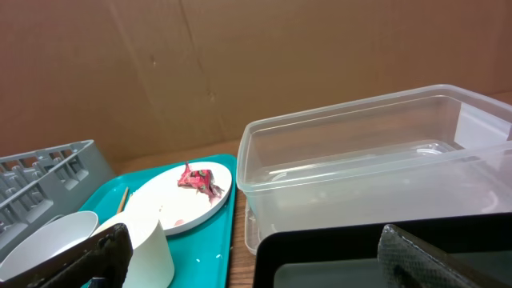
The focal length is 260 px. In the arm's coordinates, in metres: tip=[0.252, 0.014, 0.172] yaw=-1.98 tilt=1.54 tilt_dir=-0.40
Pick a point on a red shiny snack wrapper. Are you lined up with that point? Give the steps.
Red shiny snack wrapper: at (196, 179)
Spot straight below the gripper: below the picture
Gap right in the picture ≈ -0.132 m
Gap up in the picture ≈ 0.285 m
Picture right, in the arm's axes = (cos(yaw), sin(yaw)) = (cos(-1.98), sin(-1.98)) = (-0.398, -0.917)
Picture up, in the arm's axes = (-sin(yaw), cos(yaw)) = (0.917, -0.398)
Move = gap right · picture right + gap up · picture up = -0.132 · (-0.398, -0.917) + 0.285 · (0.917, -0.398) = (0.314, 0.008) m
Goal = tip + move = (0.252, 0.014) + (0.314, 0.008) = (0.566, 0.022) m
Distance to move = √(0.314² + 0.008²) = 0.314 m
Lined up (within 0.02 m)? 0.314 ≥ 0.02, so no
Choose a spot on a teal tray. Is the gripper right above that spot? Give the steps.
Teal tray: at (200, 246)
Spot straight below the gripper: below the picture
Gap right in the picture ≈ -0.117 m
Gap up in the picture ≈ 0.180 m
Picture right, in the arm's axes = (cos(yaw), sin(yaw)) = (cos(-1.98), sin(-1.98)) = (-0.398, -0.917)
Picture up, in the arm's axes = (-sin(yaw), cos(yaw)) = (0.917, -0.398)
Move = gap right · picture right + gap up · picture up = -0.117 · (-0.398, -0.917) + 0.180 · (0.917, -0.398) = (0.212, 0.036) m
Goal = tip + move = (0.252, 0.014) + (0.212, 0.036) = (0.464, 0.050) m
Distance to move = √(0.212² + 0.036²) = 0.215 m
Lined up (within 0.02 m)? 0.215 ≥ 0.02, so no
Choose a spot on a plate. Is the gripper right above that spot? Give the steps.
Plate: at (184, 205)
Spot straight below the gripper: below the picture
Gap right in the picture ≈ -0.165 m
Gap up in the picture ≈ 0.275 m
Picture right, in the arm's axes = (cos(yaw), sin(yaw)) = (cos(-1.98), sin(-1.98)) = (-0.398, -0.917)
Picture up, in the arm's axes = (-sin(yaw), cos(yaw)) = (0.917, -0.398)
Move = gap right · picture right + gap up · picture up = -0.165 · (-0.398, -0.917) + 0.275 · (0.917, -0.398) = (0.318, 0.042) m
Goal = tip + move = (0.252, 0.014) + (0.318, 0.042) = (0.570, 0.056) m
Distance to move = √(0.318² + 0.042²) = 0.321 m
Lined up (within 0.02 m)? 0.321 ≥ 0.02, so no
